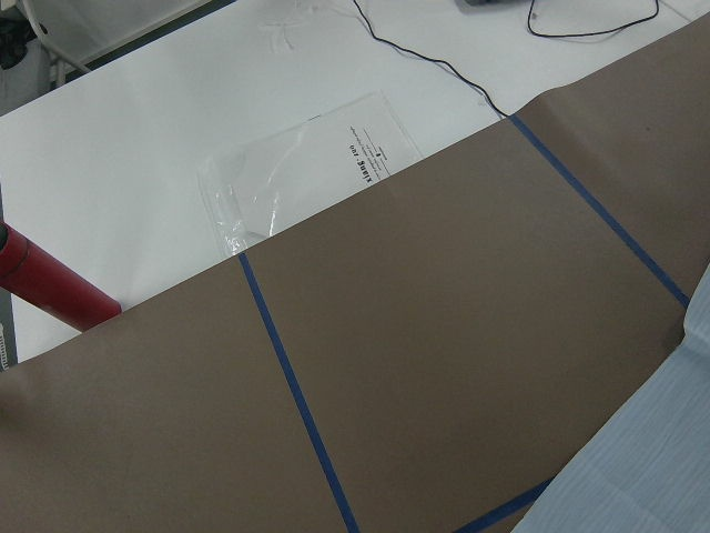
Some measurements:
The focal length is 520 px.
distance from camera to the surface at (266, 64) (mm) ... 991
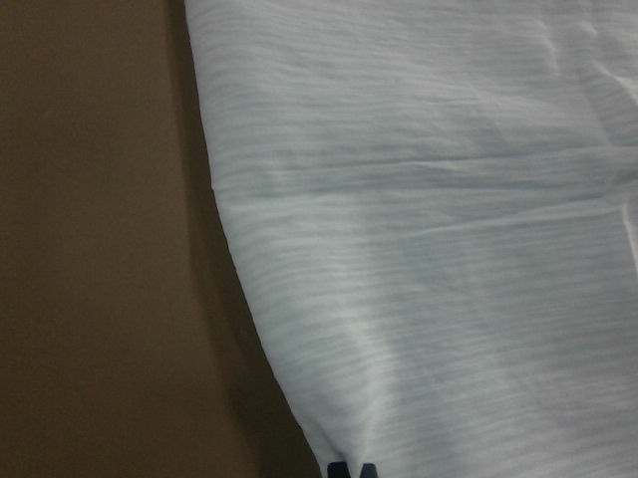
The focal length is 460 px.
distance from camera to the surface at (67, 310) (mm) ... 168
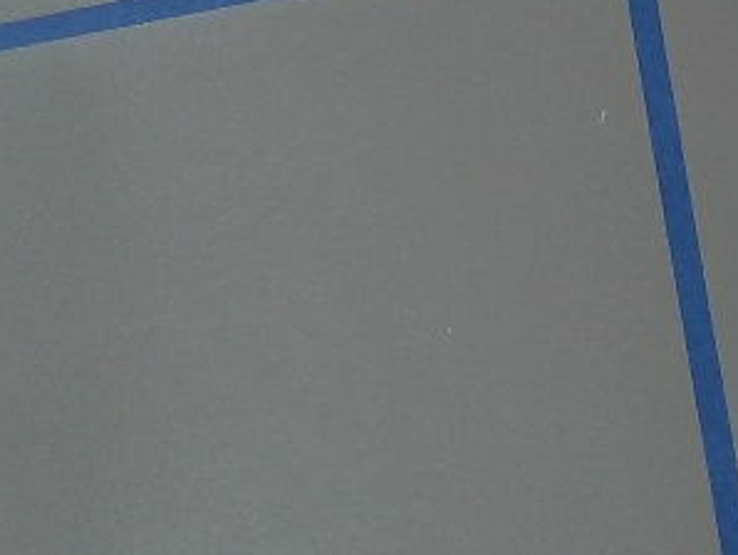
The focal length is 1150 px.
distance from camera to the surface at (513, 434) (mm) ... 399
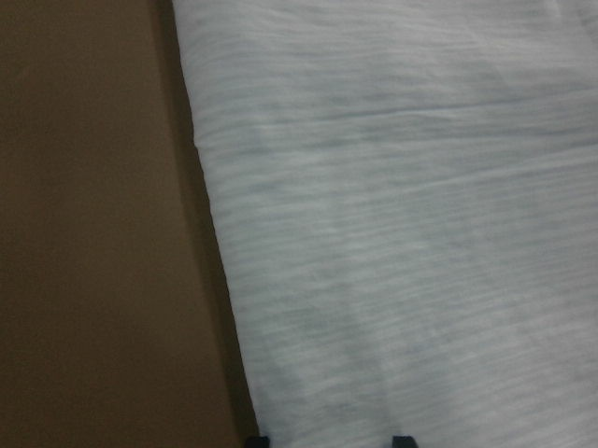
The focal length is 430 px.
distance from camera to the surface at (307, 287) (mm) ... 154
